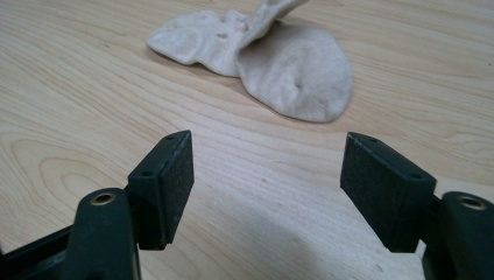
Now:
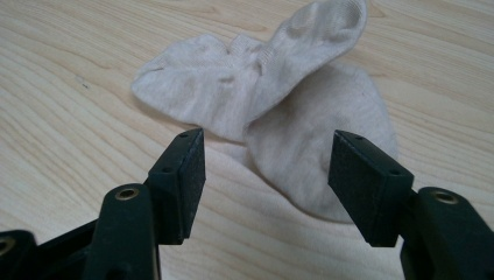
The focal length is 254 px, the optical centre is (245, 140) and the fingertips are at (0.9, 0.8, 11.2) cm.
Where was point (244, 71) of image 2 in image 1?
[235, 33]
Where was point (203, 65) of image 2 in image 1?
[203, 27]
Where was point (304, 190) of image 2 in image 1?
[282, 100]
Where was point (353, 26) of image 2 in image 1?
out of view
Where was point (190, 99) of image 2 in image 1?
[193, 48]
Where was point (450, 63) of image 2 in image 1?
[392, 32]
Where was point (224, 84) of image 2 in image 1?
[219, 38]
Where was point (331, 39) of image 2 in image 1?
out of view
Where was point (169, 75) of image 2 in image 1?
[177, 32]
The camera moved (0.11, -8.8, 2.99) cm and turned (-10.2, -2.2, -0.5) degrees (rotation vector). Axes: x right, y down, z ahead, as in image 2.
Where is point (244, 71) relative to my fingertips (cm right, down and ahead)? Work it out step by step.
Same point in image 1: (235, 33)
Lens distortion: small
Corrected for the turn = (235, 33) rotated by (10.2, 2.2, 0.5) degrees = (246, -25)
Disparity in y = -25 − 71 = -96 px
Pixels from centre = -25 − 140 = -165 px
Depth = (focal length × move down − pixels from centre × move ahead) / disparity = (254 × (-8.8) − (-165) × 2.99) / (-96) = (-2235.2 − (-493.35)) / (-96) = -1741.85 / (-96) = 18.1 cm
Right of the camera = (x − centre x) × depth / focal length = (244 − 245) × 18.1 / 254 = -0.1 cm
Down from the camera = (y − centre y) × depth / focal length = (71 − 140) × 18.1 / 254 = -4.9 cm
From the fingertips = (right, down, depth) − fingertips = (-0.1, -4.9, 18.1) − (0.9, 0.8, 11.2) = (-1.0, -5.7, 6.9) cm
Between the fingers? no
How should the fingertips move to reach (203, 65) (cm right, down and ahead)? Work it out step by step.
Same point in image 1: (203, 27)
Lens distortion: small
Corrected for the turn = (203, 27) rotated by (10.2, 2.2, 0.5) degrees = (210, -32)
Disparity in y = -32 − 65 = -97 px
Pixels from centre = -32 − 140 = -172 px
Depth = (focal length × move down − pixels from centre × move ahead) / disparity = (254 × (-8.8) − (-172) × 2.99) / (-97) = (-2235.2 − (-514.28)) / (-97) = -1720.92 / (-97) = 17.7 cm
Right of the camera = (x − centre x) × depth / focal length = (203 − 245) × 17.7 / 254 = -2.9 cm
Down from the camera = (y − centre y) × depth / focal length = (65 − 140) × 17.7 / 254 = -5.2 cm
From the fingertips = (right, down, depth) − fingertips = (-2.9, -5.2, 17.7) − (0.9, 0.8, 11.2) = (-3.8, -6.0, 6.5) cm
Between the fingers? no
